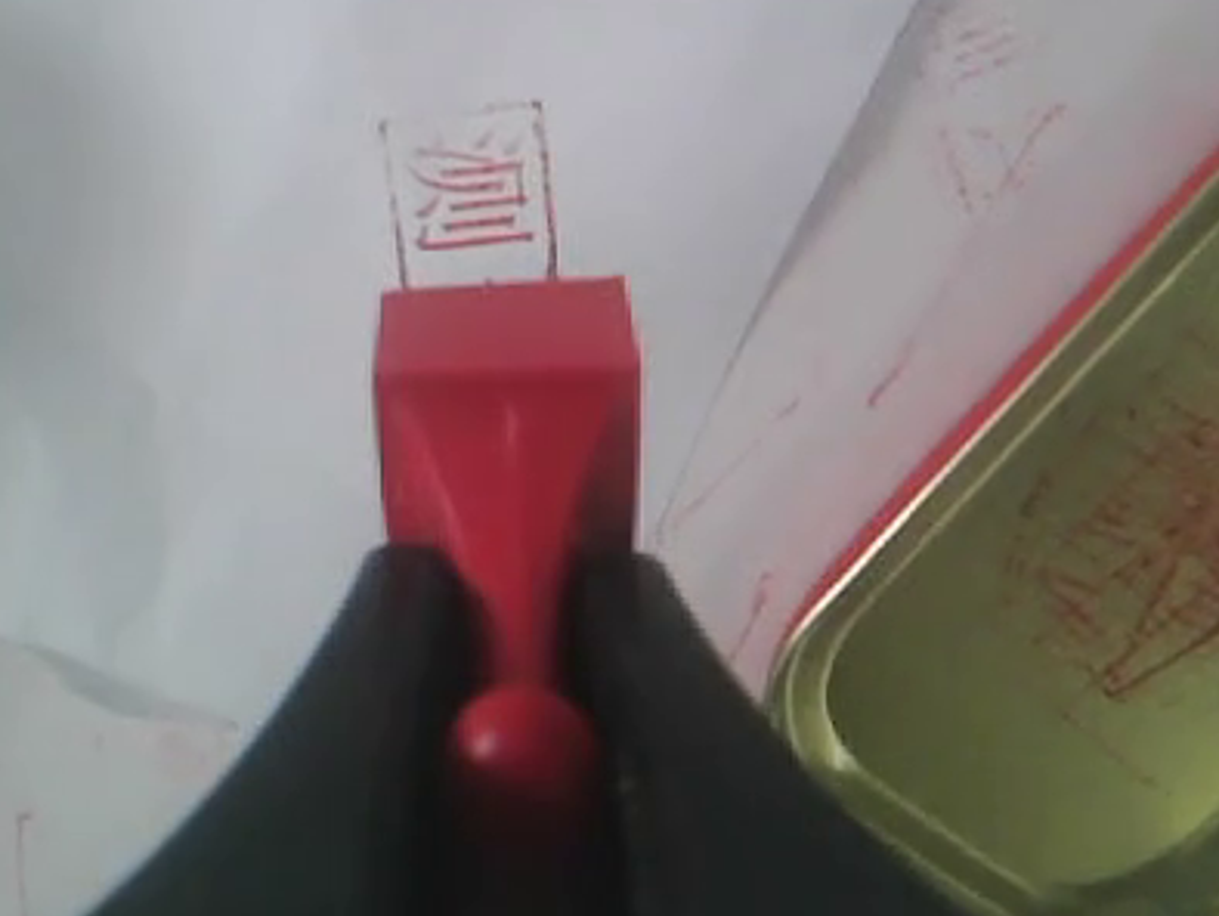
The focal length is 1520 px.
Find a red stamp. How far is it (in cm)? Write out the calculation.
Location: (468, 174)
Endpoints: (390, 207), (550, 187)
Apparent size = √((550 − 390)² + (207 − 187)²) = 161 px
Real size ≈ 2.0 cm
Distance = focal length × real size ÷ apparent size = 1520 × 2.0 ÷ 161 = 18.9 cm
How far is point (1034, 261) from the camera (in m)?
0.192
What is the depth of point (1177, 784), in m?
0.210
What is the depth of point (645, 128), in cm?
18.7
